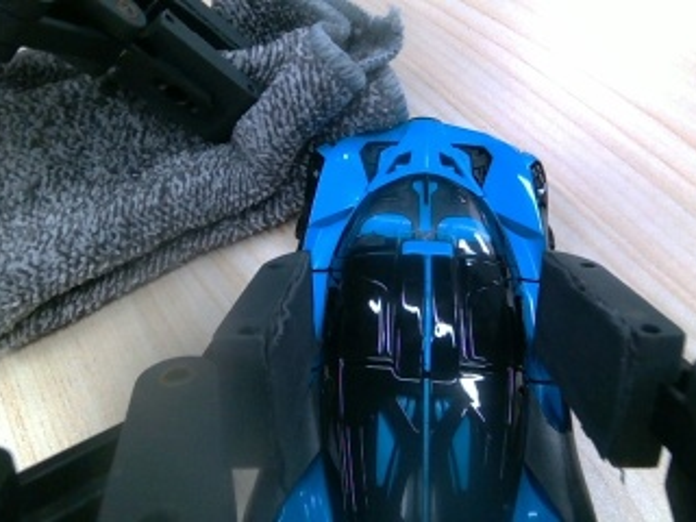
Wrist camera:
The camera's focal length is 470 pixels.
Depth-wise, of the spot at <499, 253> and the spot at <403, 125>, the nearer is the spot at <499, 253>.
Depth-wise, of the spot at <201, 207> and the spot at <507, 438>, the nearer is the spot at <507, 438>.
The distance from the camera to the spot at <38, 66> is fifteen centimetres.
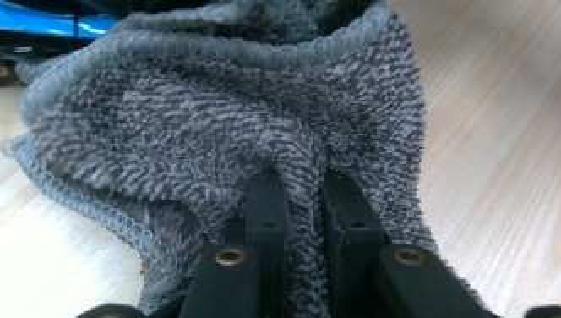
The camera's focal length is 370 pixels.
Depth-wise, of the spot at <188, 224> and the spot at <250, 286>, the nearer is the spot at <250, 286>.
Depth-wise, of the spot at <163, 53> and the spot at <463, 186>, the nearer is the spot at <163, 53>.
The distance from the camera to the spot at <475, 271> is thirteen centimetres.
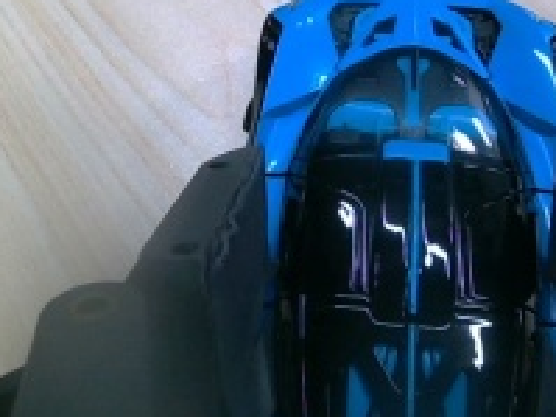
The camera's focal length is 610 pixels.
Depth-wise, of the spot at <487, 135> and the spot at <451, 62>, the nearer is the spot at <487, 135>.
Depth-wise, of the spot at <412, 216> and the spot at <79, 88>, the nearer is the spot at <412, 216>.
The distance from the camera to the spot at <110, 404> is five centimetres.
